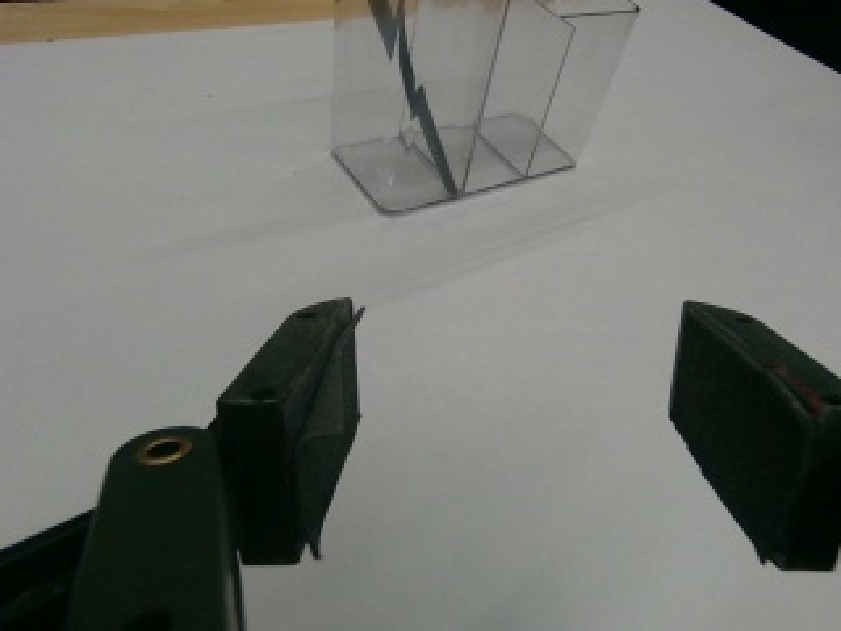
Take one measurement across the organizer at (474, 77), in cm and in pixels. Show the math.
True size ~ 13.0 cm
Opposite edges: (335, 106), (597, 106)
Apparent size = 597 - 335 = 262 px
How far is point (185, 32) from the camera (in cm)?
34.1
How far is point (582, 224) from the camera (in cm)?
28.9
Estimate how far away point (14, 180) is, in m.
0.230
